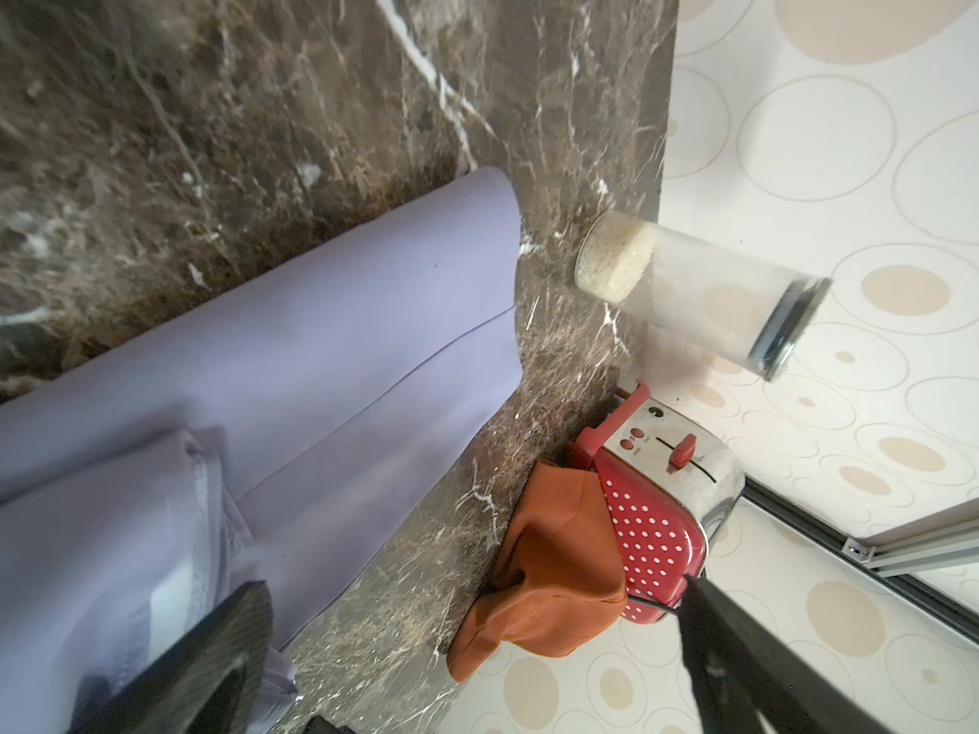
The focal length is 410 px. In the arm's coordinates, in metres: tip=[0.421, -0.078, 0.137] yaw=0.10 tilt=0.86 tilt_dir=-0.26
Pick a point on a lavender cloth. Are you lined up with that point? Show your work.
Lavender cloth: pixel (337, 375)
Spot straight below the gripper: (262, 378)
Gap right in the image ≈ 0.026 m
Gap up in the image ≈ -0.016 m
Image right, in the arm's axes = (cos(yaw), sin(yaw)) = (cos(0.10), sin(0.10)) = (0.995, 0.100)
Image up, in the arm's axes = (-sin(yaw), cos(yaw)) = (-0.100, 0.995)
Move = gap right · image right + gap up · image up = 0.026 · (0.995, 0.100) + (-0.016) · (-0.100, 0.995) = (0.027, -0.013) m
Target = tip + move = (0.421, -0.078) + (0.027, -0.013) = (0.448, -0.091) m
Length of the move = √(0.027² + (-0.013)²) = 0.030 m
Lined up (within 0.02 m)? 0.030 ≥ 0.02, so no
